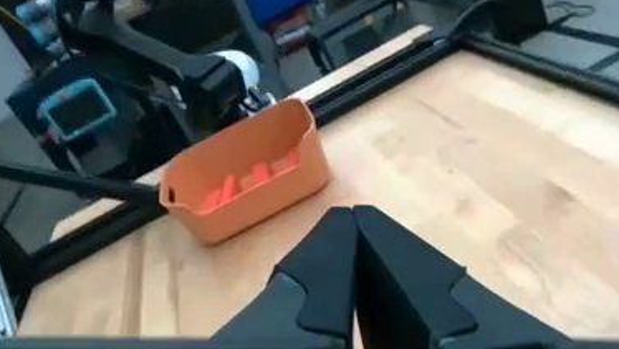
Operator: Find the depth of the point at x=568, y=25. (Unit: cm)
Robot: 251.1 cm
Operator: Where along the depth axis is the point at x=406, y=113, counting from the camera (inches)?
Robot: 27.8 in
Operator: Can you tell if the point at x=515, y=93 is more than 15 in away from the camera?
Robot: yes
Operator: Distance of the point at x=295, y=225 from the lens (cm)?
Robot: 60.8 cm
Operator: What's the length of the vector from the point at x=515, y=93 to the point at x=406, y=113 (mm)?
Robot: 141 mm
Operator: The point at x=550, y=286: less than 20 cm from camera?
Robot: no
